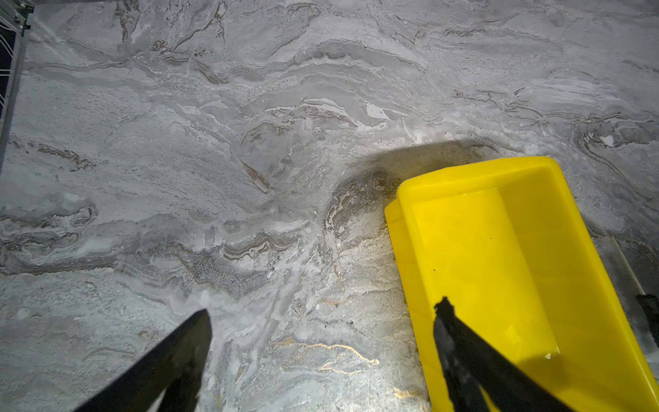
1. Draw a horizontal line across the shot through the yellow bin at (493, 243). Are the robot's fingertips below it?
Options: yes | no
yes
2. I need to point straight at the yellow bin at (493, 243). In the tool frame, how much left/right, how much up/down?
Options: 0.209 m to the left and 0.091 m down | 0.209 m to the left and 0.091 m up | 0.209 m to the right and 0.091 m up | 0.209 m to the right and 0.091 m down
0.209 m to the right and 0.091 m down
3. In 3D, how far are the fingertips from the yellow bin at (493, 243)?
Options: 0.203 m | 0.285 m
0.285 m
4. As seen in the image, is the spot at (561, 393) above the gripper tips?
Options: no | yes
no
